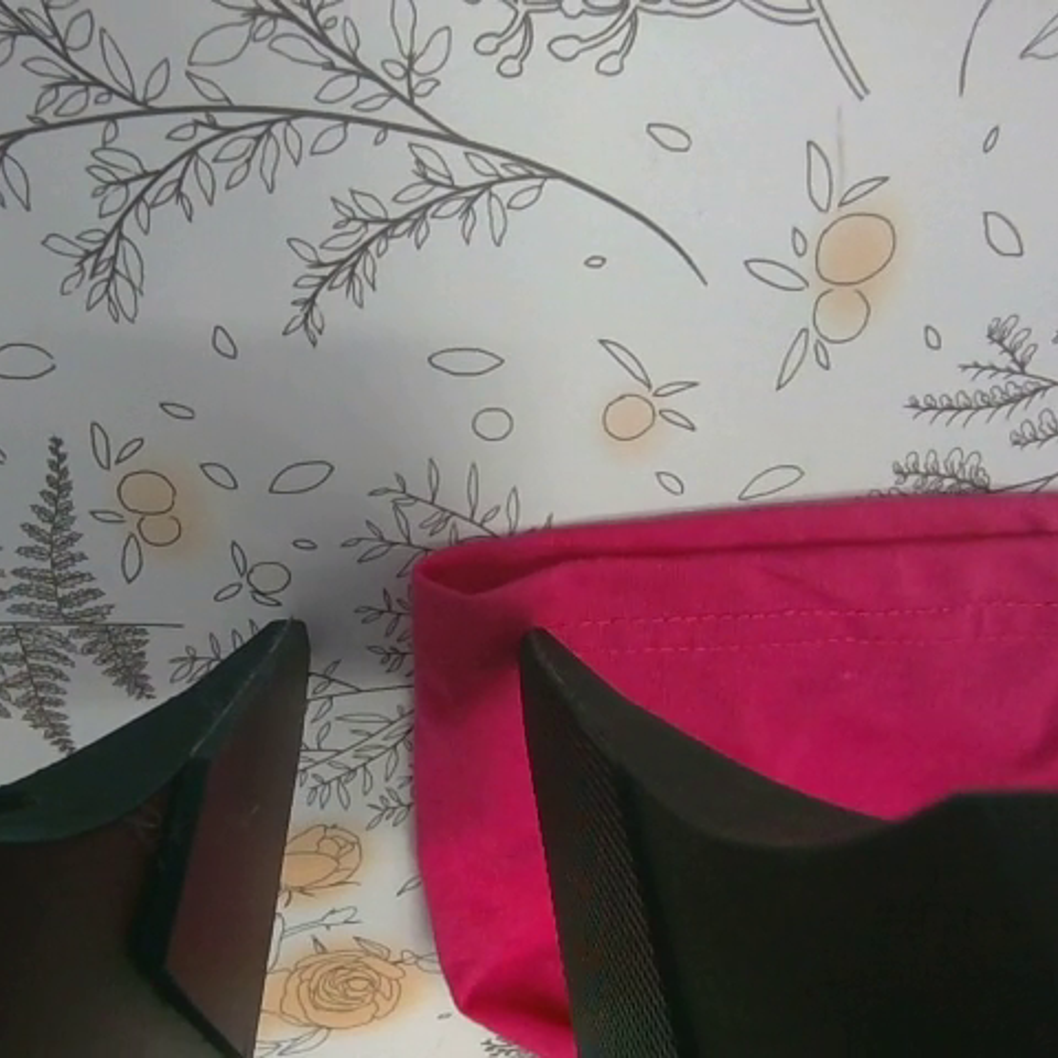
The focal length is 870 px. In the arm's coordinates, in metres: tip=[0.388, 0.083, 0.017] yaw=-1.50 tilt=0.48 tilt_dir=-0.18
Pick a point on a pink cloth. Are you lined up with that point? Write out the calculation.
Pink cloth: pixel (895, 655)
Going straight down, the gripper lands at: (405, 635)
Offset right in the image ~ 0.093 m
Offset up in the image ~ -0.010 m
Image right, in the arm's axes = (cos(yaw), sin(yaw)) = (cos(-1.50), sin(-1.50)) = (0.071, -0.997)
Image up, in the arm's axes = (-sin(yaw), cos(yaw)) = (0.997, 0.071)
Move = offset right * image right + offset up * image up = 0.093 * (0.071, -0.997) + (-0.010) * (0.997, 0.071) = (-0.003, -0.093) m
Goal = tip + move = (0.388, 0.083) + (-0.003, -0.093) = (0.385, -0.010) m
Length of the move = sqrt((-0.003)**2 + (-0.093)**2) = 0.093 m
Lined up (within 0.02 m)? 0.093 >= 0.02, so no
